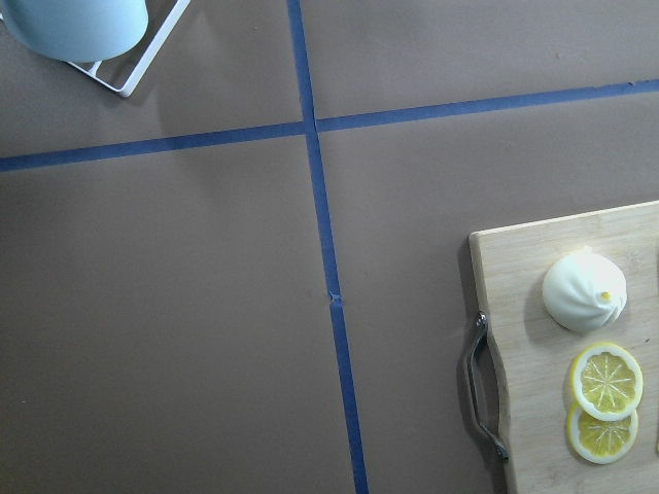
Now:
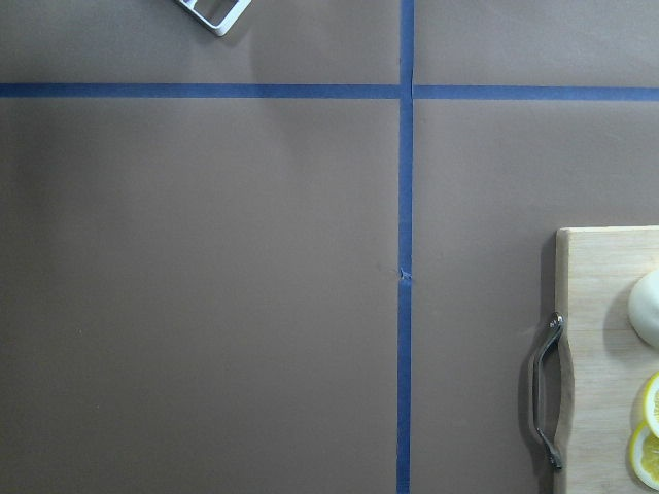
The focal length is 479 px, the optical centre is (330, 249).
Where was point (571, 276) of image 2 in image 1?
[487, 276]
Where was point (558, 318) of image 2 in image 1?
[482, 317]
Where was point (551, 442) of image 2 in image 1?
[495, 434]
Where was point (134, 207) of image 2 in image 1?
[63, 271]
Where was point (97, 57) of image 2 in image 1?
[8, 132]
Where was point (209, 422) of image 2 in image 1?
[165, 469]
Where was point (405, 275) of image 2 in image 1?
[334, 297]
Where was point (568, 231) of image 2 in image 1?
[477, 234]
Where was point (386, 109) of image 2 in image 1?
[294, 145]
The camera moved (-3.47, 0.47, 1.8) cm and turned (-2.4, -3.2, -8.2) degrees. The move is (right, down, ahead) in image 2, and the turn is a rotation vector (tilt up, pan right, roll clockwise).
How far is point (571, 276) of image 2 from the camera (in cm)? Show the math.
Same point in image 1: (487, 276)
Lens distortion: small
With the camera's turn undone = (487, 276) rotated by (2.4, 3.2, 8.2) degrees = (513, 281)
Shift in x = 513 - 571 = -58 px
Pixels from centre = 513 - 330 = 183 px
Depth = (focal length × move right - pixels from centre × move ahead) / shift = (479 × (-3.47) - 183 × 1.8) / (-58) = (-1662.13 - 329.4) / (-58) = -1991.53 / (-58) = 34.3 cm
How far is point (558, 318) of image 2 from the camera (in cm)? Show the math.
Same point in image 1: (482, 317)
Lens distortion: small
With the camera's turn undone = (482, 317) rotated by (2.4, 3.2, 8.2) degrees = (501, 321)
Shift in x = 501 - 558 = -57 px
Pixels from centre = 501 - 330 = 171 px
Depth = (focal length × move right - pixels from centre × move ahead) / shift = (479 × (-3.47) - 171 × 1.8) / (-57) = (-1662.13 - 307.8) / (-57) = -1969.93 / (-57) = 34.6 cm
